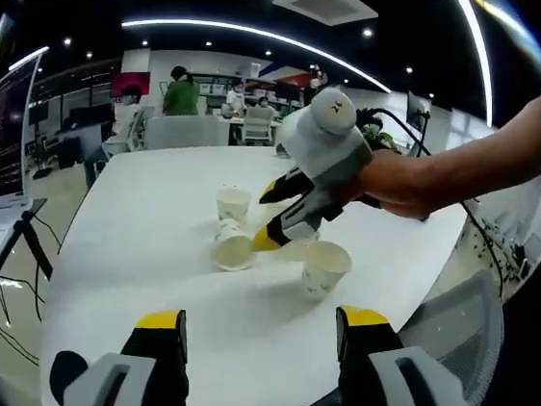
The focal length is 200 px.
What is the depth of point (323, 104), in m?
0.136
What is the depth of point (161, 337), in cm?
7.0
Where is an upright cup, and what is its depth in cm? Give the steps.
Position in the image: (232, 203)
Edges: (217, 199), (248, 208)
Apparent size = √((248 − 217)² + (208 − 199)²) = 32 px
True size ≈ 6.9 cm
Distance = focal length × true size / apparent size = 200 × 6.9 / 32 = 43.1 cm
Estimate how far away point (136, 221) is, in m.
0.438
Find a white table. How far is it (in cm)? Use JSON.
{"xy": [130, 245], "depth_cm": 36.5}
